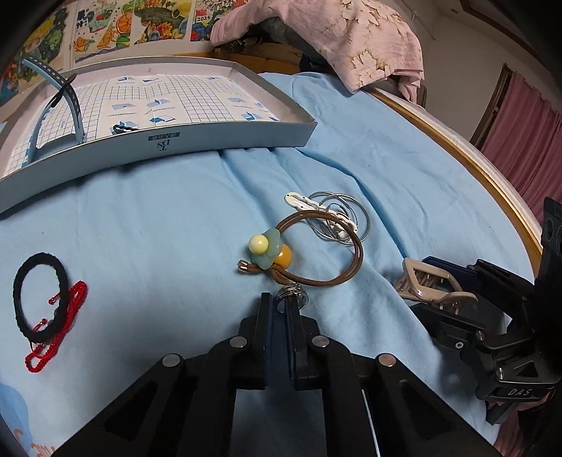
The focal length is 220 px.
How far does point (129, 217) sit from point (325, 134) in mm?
231

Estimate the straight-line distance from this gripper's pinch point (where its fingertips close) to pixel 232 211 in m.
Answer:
0.064

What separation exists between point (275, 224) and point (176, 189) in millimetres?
73

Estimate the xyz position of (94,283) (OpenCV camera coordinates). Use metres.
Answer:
(-0.097, 0.020, 0.083)

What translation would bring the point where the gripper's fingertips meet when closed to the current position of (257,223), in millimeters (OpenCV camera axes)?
(-12, -48, 6)

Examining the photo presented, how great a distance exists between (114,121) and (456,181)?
0.398 meters

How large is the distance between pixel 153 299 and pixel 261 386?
0.066m

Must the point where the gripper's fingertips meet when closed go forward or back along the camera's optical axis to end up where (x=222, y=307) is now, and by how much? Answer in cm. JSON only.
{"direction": "back", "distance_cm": 3.2}

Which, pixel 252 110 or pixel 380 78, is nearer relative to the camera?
pixel 252 110

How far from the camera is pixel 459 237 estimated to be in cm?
15.1

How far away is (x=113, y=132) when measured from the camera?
0.430 feet

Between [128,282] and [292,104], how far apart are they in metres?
0.257

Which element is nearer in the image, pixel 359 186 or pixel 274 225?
pixel 274 225

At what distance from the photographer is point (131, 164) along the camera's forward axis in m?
0.133

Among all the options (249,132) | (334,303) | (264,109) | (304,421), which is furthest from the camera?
(264,109)

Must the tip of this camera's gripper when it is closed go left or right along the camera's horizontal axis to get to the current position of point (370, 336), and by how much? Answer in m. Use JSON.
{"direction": "right", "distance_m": 0.049}

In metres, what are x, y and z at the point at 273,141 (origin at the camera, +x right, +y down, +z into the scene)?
(-0.004, -0.098, 0.190)

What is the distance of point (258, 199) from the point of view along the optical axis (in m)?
0.151

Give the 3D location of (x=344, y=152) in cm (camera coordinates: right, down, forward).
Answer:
(7.5, -10.4, 21.9)

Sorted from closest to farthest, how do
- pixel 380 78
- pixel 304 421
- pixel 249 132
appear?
pixel 304 421 → pixel 249 132 → pixel 380 78

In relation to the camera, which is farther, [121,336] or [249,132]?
[249,132]

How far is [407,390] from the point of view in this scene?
0.049 m

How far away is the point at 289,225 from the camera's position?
0.137 meters

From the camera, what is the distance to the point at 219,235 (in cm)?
12.4

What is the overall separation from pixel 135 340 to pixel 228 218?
90mm

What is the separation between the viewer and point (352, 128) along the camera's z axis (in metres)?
0.243

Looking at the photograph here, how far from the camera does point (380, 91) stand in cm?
36.8
